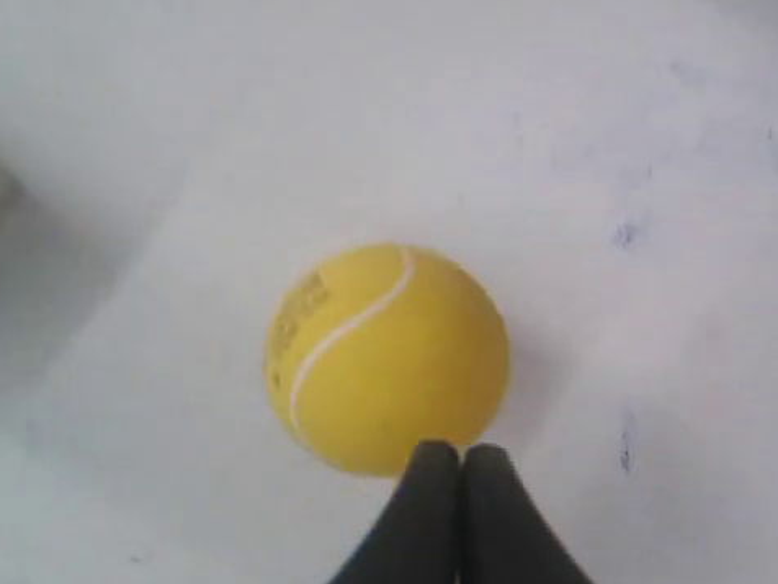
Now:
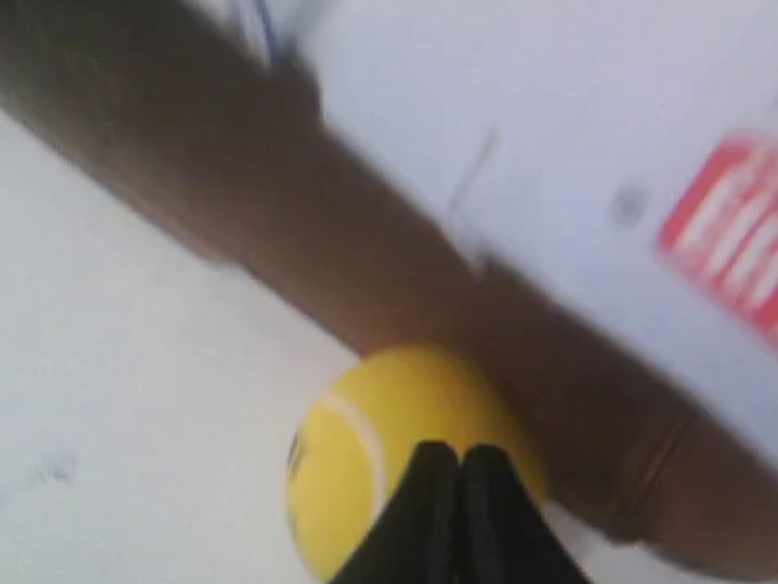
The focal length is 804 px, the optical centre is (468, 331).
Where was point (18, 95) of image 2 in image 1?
out of view
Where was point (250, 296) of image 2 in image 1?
out of view
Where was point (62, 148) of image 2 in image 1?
out of view
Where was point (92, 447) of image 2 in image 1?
out of view
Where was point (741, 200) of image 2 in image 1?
out of view
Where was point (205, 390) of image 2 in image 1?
out of view
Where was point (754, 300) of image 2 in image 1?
out of view
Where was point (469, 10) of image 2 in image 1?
out of view
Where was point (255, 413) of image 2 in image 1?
out of view
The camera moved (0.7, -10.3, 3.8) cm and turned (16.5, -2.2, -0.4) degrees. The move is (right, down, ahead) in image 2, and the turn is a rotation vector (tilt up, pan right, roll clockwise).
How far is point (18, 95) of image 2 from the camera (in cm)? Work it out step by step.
Same point in image 1: out of view, so can't triangulate
Depth ≈ 22.0 cm
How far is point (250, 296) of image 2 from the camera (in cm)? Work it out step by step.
Same point in image 1: out of view, so can't triangulate
Depth ≈ 22.2 cm
